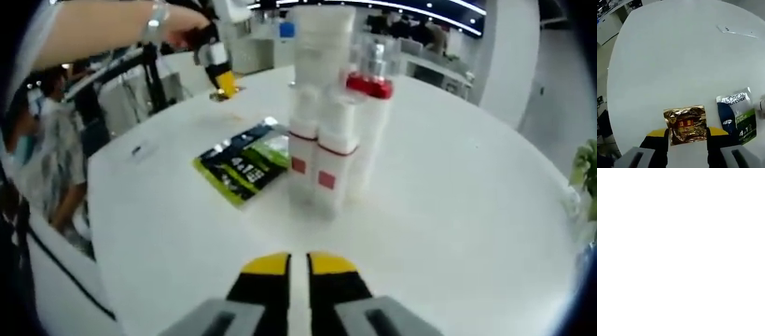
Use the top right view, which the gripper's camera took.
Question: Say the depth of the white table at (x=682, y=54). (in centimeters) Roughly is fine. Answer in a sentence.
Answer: The white table at (x=682, y=54) lies at roughly 21 centimeters from the camera.

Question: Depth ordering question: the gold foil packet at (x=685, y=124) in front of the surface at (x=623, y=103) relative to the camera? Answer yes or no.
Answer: yes

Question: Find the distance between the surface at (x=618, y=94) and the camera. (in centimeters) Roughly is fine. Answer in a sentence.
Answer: In this image, the depth of the surface at (x=618, y=94) is roughly 19 centimeters.

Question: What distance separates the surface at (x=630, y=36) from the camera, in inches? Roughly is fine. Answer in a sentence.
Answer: Looking through the camera, the surface at (x=630, y=36) is about 10 inches away.

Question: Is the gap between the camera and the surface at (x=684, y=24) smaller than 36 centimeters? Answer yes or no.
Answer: yes

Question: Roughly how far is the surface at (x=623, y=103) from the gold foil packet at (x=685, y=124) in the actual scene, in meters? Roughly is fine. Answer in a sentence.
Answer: The direct distance between the surface at (x=623, y=103) and the gold foil packet at (x=685, y=124) works out to 0.18 meters.

